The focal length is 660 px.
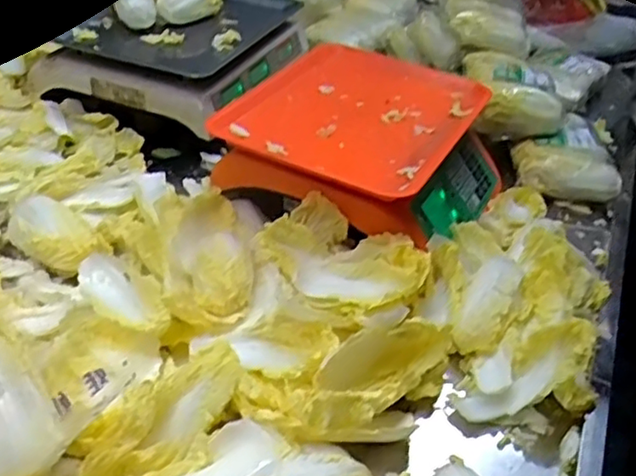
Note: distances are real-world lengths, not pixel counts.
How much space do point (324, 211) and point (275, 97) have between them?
0.168 metres

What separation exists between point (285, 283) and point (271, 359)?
2.97 inches

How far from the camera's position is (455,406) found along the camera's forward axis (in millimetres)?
564

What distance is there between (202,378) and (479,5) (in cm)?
67.8

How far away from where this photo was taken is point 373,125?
72.0 centimetres

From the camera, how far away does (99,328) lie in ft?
1.781

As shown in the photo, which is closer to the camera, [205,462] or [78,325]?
[205,462]

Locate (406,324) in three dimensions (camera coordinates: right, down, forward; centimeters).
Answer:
(7.4, 7.2, 55.4)

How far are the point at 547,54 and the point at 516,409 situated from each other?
2.323 feet

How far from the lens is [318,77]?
78.2 cm

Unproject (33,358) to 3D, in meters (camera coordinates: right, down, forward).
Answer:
(-0.205, 0.087, 0.478)

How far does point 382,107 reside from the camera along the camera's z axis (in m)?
0.748

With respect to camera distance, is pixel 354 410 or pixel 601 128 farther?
pixel 601 128

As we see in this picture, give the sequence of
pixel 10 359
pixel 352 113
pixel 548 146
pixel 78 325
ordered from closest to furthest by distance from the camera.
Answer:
pixel 10 359 < pixel 78 325 < pixel 352 113 < pixel 548 146

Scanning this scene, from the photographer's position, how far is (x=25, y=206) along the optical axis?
65.0cm

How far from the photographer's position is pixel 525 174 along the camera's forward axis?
80.4 centimetres

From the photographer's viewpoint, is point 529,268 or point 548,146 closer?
point 529,268

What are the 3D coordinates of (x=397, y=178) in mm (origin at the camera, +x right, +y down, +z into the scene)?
(77, -57, 643)

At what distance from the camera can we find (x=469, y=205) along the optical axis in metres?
0.726

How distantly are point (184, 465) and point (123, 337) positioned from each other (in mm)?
129

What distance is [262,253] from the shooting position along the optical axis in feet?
2.086

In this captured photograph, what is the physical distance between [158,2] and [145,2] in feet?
0.066

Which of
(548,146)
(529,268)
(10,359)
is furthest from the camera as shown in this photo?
(548,146)
